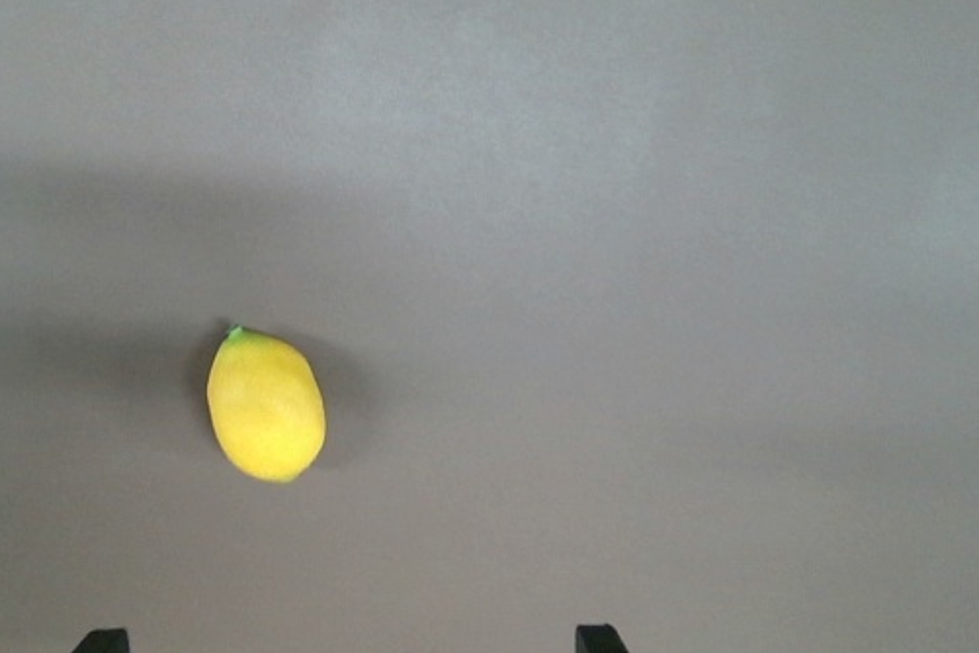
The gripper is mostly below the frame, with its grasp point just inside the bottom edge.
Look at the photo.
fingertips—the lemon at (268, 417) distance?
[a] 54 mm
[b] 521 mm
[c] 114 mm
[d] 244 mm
d
